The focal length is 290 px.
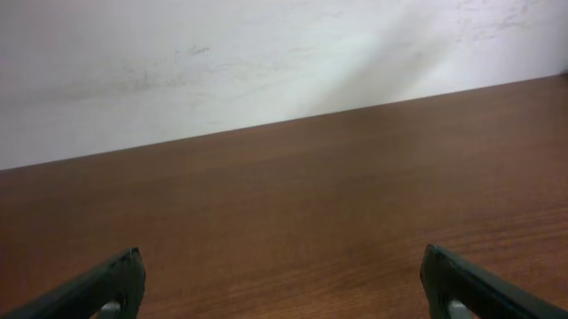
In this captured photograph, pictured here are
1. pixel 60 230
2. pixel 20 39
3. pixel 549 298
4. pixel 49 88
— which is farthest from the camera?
pixel 49 88

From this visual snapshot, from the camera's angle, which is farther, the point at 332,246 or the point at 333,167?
the point at 333,167

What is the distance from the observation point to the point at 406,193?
381 mm

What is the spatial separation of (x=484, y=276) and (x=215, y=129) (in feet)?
1.95

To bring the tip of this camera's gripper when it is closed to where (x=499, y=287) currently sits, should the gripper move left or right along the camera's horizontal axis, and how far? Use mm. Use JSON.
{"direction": "right", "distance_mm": 50}

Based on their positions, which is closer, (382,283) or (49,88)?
(382,283)

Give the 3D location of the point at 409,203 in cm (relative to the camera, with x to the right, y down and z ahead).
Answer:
(15.8, 5.4, 36.5)

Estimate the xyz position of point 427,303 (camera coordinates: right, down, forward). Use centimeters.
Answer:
(12.5, 12.6, 25.1)

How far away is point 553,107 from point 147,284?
2.426 feet

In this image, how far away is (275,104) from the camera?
614 millimetres

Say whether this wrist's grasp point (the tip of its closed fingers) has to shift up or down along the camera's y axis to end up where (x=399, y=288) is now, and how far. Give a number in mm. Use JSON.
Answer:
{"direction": "down", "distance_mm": 85}

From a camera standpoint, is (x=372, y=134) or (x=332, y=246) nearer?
(x=332, y=246)

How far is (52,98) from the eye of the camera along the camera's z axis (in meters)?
0.54

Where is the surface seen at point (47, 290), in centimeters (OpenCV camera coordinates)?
(-26.1, 14.2, 31.3)

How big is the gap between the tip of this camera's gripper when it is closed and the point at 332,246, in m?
0.24

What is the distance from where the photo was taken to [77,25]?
1.612ft

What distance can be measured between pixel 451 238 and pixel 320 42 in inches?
16.72

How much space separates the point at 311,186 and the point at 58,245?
1.140ft

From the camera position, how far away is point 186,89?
22.50 inches

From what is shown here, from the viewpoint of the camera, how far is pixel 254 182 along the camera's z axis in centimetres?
44.6

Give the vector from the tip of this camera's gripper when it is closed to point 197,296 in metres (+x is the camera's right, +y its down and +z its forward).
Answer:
(-0.086, 0.101, 0.188)

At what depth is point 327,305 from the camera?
0.26m

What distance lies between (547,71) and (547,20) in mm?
121

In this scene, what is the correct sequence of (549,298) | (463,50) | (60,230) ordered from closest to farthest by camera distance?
1. (549,298)
2. (60,230)
3. (463,50)

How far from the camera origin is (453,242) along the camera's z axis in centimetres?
30.4

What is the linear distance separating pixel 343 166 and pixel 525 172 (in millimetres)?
246

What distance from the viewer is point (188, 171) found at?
1.636 ft
